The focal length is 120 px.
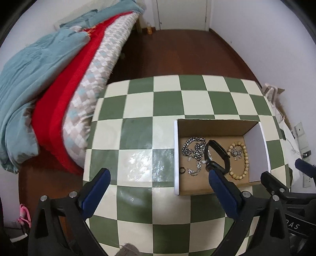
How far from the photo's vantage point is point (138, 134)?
0.263 m

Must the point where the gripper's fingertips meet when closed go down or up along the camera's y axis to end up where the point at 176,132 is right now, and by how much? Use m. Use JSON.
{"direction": "up", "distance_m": 0.036}

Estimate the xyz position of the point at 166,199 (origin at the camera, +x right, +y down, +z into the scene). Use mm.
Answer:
(13, 126, 205)

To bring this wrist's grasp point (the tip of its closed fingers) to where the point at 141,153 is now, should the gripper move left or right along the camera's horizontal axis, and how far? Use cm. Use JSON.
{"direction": "left", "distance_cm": 3.6}

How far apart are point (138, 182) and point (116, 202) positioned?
0.067m

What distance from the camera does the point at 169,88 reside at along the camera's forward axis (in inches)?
12.16

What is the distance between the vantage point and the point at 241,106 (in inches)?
10.66

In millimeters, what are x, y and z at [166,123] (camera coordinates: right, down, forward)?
(16, -23, 268)

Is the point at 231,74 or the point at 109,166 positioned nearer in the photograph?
the point at 109,166

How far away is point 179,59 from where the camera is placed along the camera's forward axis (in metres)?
1.023

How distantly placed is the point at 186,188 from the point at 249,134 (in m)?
0.179

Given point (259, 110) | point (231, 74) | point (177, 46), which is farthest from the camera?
point (177, 46)

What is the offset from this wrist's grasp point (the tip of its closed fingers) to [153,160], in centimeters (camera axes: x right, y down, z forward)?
(-1.2, 1.9, 10.7)

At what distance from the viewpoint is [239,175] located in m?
0.204

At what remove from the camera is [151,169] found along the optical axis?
23.2cm

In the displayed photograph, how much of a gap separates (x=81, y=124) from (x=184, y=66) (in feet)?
3.295

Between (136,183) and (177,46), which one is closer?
(136,183)

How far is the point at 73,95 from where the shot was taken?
1.002ft

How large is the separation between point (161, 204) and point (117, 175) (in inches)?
4.16

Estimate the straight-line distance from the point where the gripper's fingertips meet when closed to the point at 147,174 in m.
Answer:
0.110

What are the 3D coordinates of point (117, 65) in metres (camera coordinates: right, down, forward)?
(-0.434, -0.703, 1.062)

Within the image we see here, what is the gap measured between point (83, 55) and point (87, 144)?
0.459 m

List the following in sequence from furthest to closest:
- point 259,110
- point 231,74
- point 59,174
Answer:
point 231,74 > point 59,174 > point 259,110

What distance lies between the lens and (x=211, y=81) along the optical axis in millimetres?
312

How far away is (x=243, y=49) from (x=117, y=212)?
1601mm

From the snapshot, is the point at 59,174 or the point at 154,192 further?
the point at 59,174

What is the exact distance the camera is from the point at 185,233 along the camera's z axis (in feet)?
0.562
